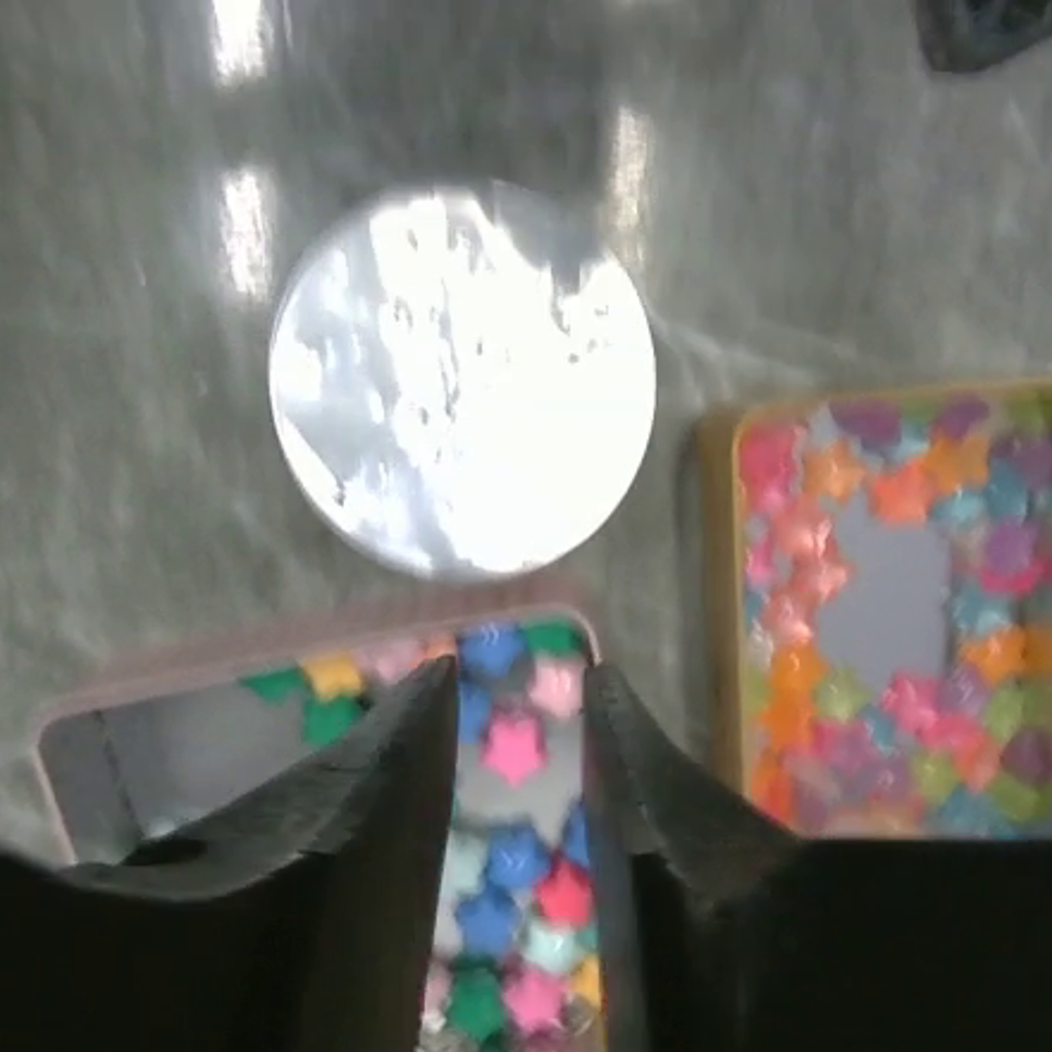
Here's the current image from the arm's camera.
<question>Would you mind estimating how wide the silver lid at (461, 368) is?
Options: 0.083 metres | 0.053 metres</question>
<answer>0.083 metres</answer>
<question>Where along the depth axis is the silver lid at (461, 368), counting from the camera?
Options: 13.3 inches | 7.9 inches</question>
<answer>7.9 inches</answer>
